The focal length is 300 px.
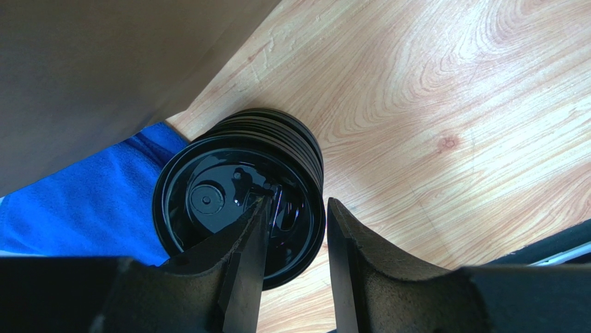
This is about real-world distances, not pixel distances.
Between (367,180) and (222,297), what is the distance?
193mm

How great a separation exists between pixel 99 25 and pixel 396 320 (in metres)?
0.092

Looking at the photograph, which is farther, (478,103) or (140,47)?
(478,103)

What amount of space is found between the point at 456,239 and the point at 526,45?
0.153m

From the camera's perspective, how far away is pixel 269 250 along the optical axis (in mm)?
164

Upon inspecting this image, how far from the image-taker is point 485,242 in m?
0.251

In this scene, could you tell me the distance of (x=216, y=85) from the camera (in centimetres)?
22.8

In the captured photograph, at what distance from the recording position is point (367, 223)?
257 mm

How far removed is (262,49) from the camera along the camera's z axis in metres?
0.214

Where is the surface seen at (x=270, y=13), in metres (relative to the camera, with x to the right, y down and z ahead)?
(-0.020, -0.107, 0.205)

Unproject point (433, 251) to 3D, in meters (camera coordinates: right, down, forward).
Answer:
(0.117, 0.072, 0.260)

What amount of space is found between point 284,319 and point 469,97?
267 millimetres

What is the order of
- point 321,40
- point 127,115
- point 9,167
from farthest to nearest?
1. point 321,40
2. point 127,115
3. point 9,167

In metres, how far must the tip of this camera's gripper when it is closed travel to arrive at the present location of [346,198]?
0.109

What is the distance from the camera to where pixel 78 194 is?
0.235 meters

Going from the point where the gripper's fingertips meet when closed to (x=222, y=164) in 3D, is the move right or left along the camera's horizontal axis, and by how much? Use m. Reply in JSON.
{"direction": "left", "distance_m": 0.039}

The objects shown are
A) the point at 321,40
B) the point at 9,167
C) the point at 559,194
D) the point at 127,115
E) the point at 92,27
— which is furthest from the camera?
the point at 559,194

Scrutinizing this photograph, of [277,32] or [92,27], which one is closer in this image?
[92,27]

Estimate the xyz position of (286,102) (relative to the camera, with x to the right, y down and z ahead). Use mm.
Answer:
(-10, -50, 227)

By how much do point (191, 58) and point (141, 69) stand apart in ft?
0.140

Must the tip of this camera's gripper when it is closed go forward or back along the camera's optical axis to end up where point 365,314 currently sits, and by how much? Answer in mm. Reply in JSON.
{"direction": "back", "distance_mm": 83}

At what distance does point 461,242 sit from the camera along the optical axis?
0.831 feet

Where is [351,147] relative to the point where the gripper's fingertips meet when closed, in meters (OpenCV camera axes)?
(0.041, -0.036, 0.085)

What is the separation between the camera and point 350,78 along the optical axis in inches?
8.46

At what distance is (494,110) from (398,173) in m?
0.079

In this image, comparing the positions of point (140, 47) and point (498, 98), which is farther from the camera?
point (498, 98)

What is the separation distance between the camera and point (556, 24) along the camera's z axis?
0.619 feet
